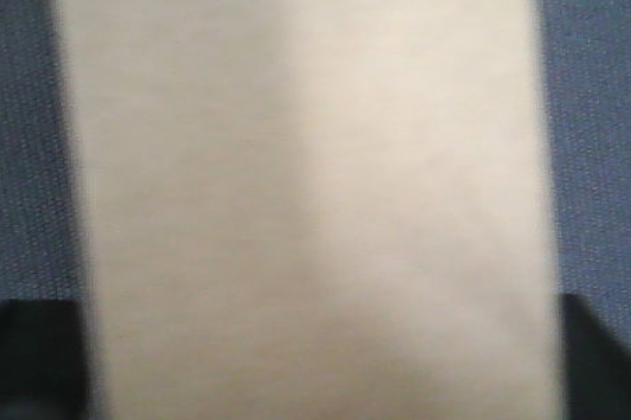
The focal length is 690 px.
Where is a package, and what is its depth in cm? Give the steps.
Pixel: (298, 191)
Edges: (79, 192), (546, 158)
Size in pixels = sqrt((546 - 79)^2 + (192 - 158)^2) = 468 px
True size: about 5.2 cm
Distance = focal length * true size / size in pixels = 690 * 5.2 / 468 = 7.7 cm
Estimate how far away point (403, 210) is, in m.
0.076
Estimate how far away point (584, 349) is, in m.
0.087
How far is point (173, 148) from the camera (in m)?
0.076
